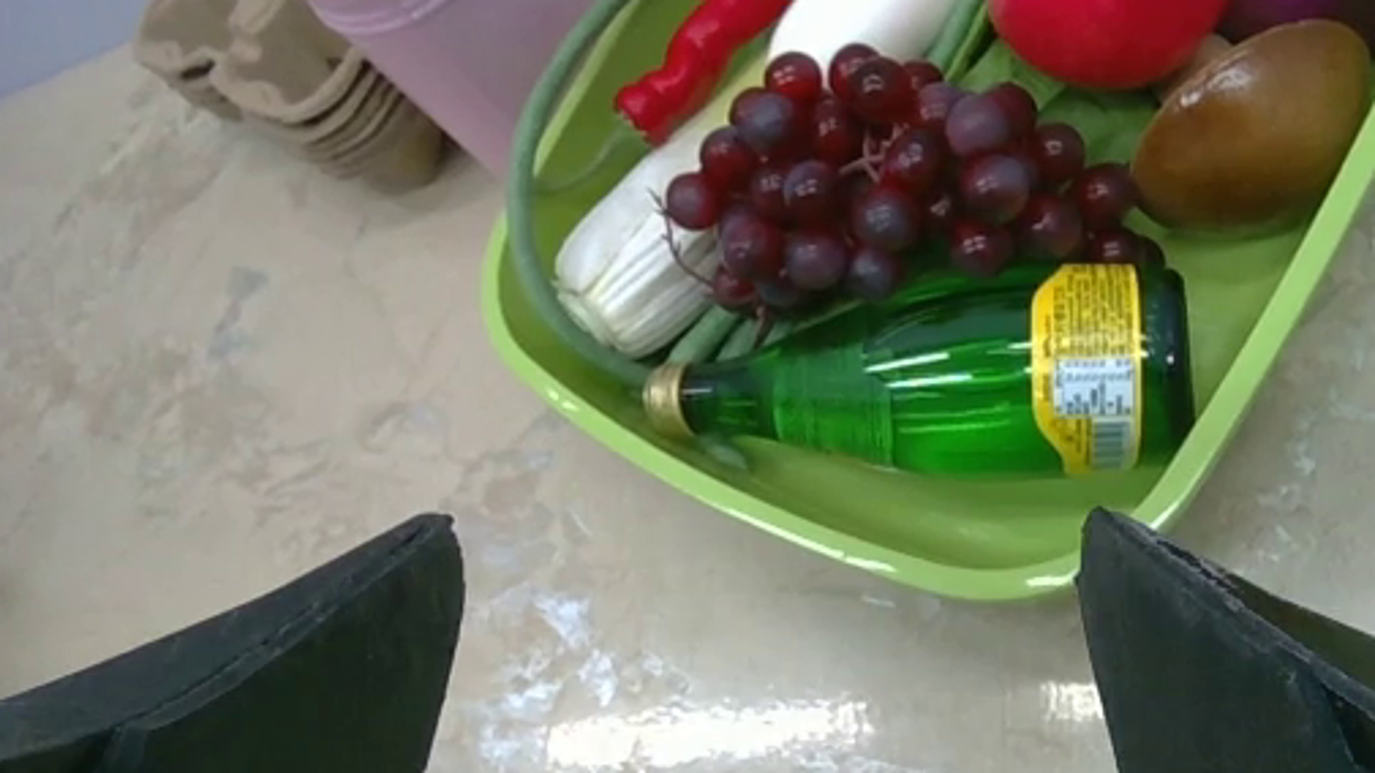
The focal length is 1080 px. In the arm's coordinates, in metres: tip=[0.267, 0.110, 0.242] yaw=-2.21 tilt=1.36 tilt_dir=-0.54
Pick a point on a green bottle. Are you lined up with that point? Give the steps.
Green bottle: at (1030, 371)
Going straight down, the gripper lands at: (1069, 762)
Error right in the picture ≈ 0.013 m (measured parallel to the ground, though from here the point appears left of the landing spot)
Error up in the picture ≈ 0.101 m
Picture right, in the arm's axes = (cos(yaw), sin(yaw)) = (cos(-2.21), sin(-2.21)) = (-0.597, -0.803)
Picture up, in the arm's axes = (-sin(yaw), cos(yaw)) = (0.803, -0.597)
Move = error right · picture right + error up · picture up = 0.013 · (-0.597, -0.803) + 0.101 · (0.803, -0.597) = (0.073, -0.071) m
New position = tip + move = (0.267, 0.110) + (0.073, -0.071) = (0.340, 0.039) m
Length of the move = √(0.073² + (-0.071)²) = 0.102 m
Lined up (within 0.02 m)? 0.102 ≥ 0.02, so no
